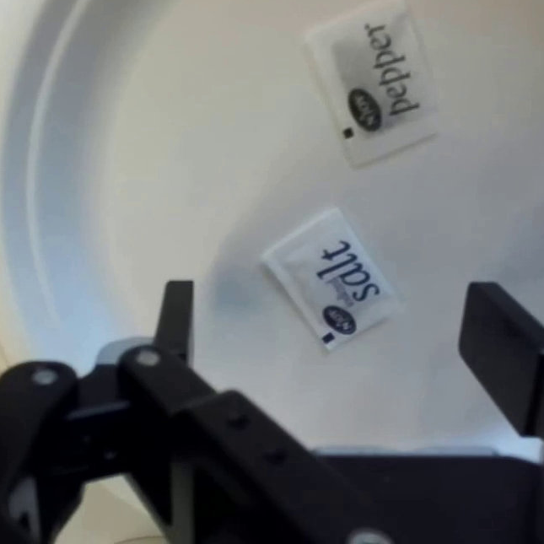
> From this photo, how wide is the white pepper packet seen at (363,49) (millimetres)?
28 millimeters.
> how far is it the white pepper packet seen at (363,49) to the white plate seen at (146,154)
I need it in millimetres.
63 millimeters.
